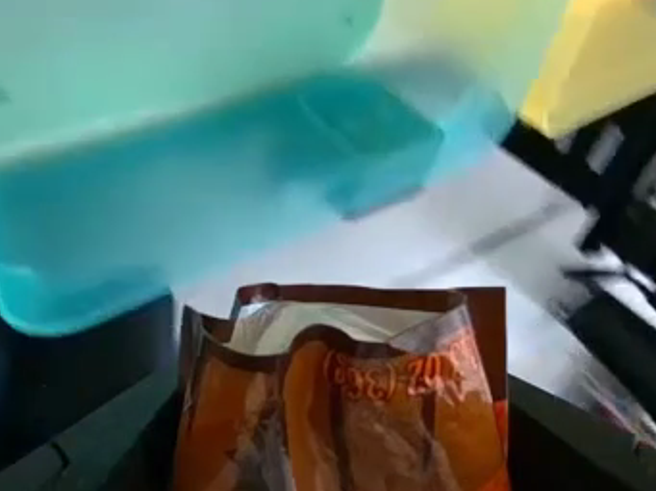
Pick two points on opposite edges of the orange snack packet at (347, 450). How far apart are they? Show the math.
Real span ~ 4.2 cm
Edge pixels: (176, 450), (506, 450)
Span in the image = 506 - 176 = 330 px
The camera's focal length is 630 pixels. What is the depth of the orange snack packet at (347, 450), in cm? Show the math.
Depth = focal length * real span / span in the image = 630 * 4.2 / 330 = 8.0 cm
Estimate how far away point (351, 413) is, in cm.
7.9
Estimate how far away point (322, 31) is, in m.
0.237
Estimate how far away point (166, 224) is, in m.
0.192
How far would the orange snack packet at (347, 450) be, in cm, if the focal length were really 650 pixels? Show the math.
Depth = focal length * real span / span in the image = 650 * 4.2 / 330 = 8.3 cm
